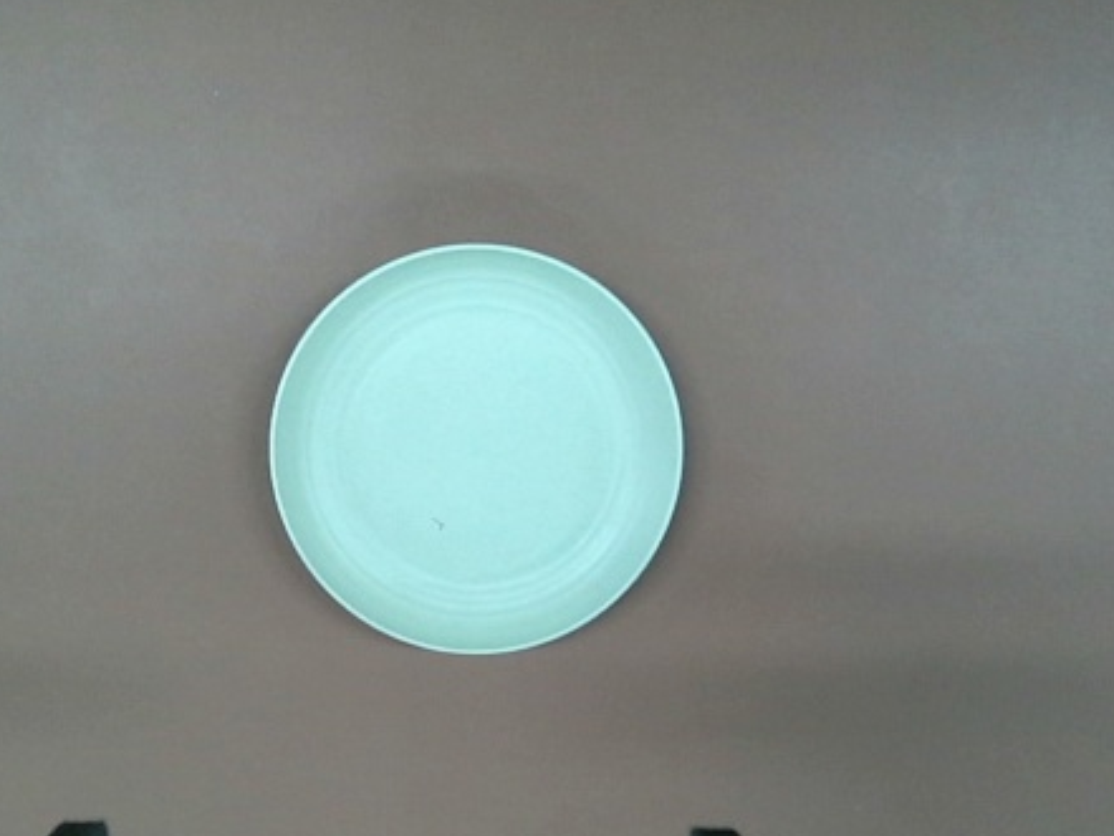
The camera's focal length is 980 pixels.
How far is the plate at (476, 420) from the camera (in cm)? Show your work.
Actual size ≈ 22.7 cm
Opposite edges: (271, 449), (680, 449)
Apparent size = 680 - 271 = 409 px
Distance from the camera = focal length × actual size / apparent size = 980 × 22.7 / 409 = 54.4 cm
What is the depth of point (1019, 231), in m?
0.538
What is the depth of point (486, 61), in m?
0.533
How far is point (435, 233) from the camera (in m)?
0.547
